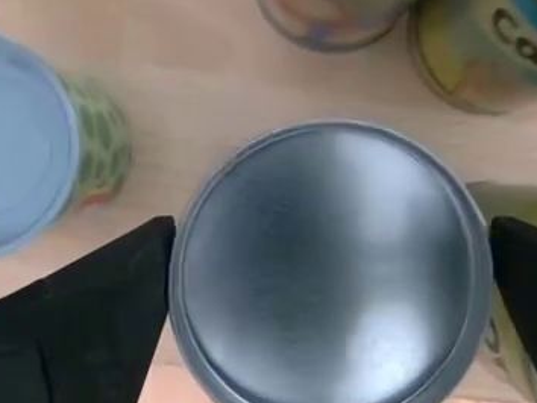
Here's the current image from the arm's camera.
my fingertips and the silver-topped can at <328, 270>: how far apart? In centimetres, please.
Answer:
1.4 centimetres
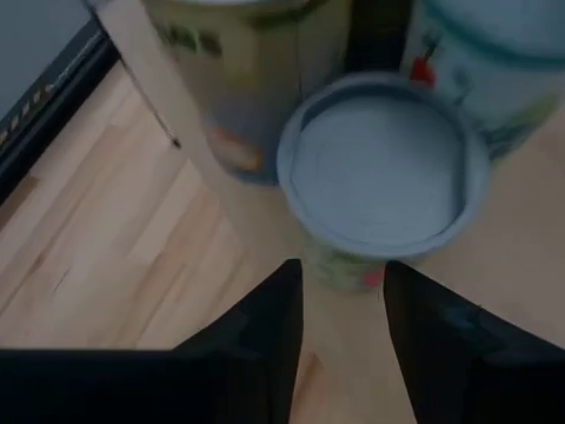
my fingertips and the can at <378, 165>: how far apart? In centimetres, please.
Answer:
3.8 centimetres
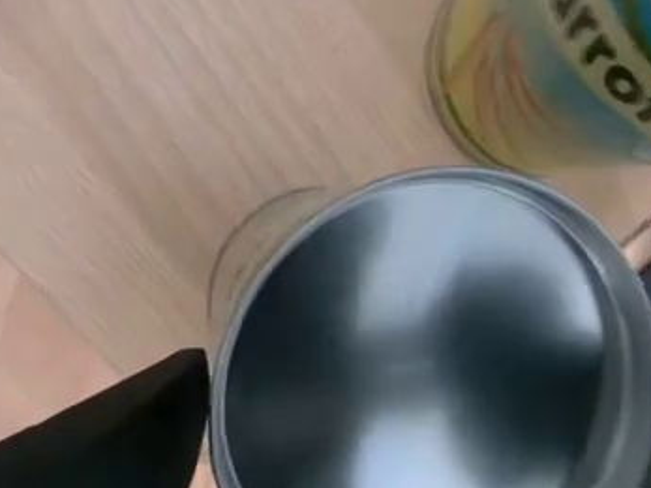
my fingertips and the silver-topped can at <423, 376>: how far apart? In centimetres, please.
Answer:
1.0 centimetres
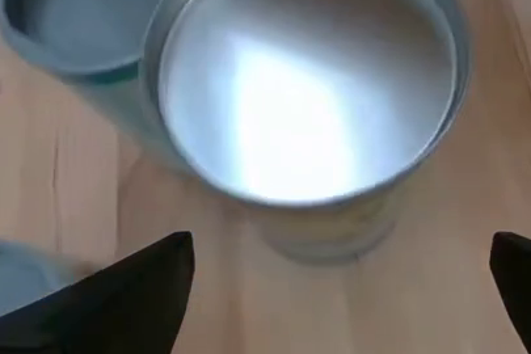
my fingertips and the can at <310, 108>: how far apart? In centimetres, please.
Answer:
4.1 centimetres
